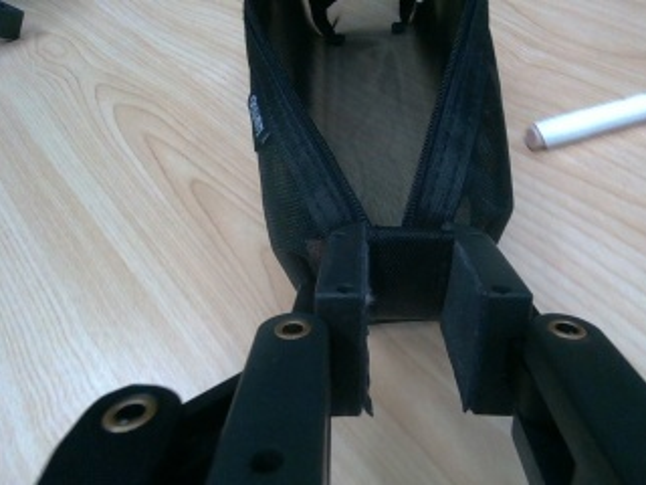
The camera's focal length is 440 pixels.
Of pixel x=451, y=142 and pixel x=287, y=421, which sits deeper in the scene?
Pixel x=451, y=142
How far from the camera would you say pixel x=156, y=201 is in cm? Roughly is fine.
22 cm
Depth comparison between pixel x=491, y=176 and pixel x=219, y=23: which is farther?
Pixel x=219, y=23
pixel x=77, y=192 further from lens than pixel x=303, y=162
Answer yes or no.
Yes
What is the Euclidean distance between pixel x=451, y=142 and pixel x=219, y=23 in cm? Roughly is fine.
25 cm
